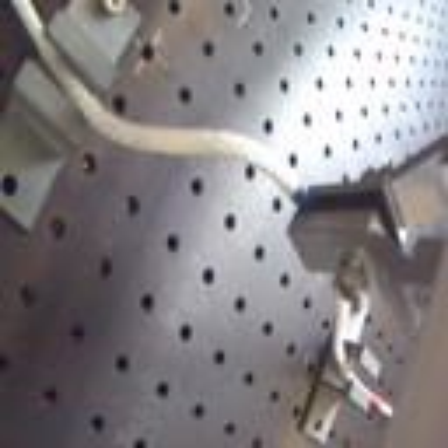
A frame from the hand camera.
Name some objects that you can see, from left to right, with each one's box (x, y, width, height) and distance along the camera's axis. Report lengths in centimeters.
1. gray metal bracket: [0, 60, 84, 171], 12.2 cm
2. white cable: [10, 0, 291, 196], 11.7 cm
3. gray metal bracket: [46, 0, 98, 94], 14.0 cm

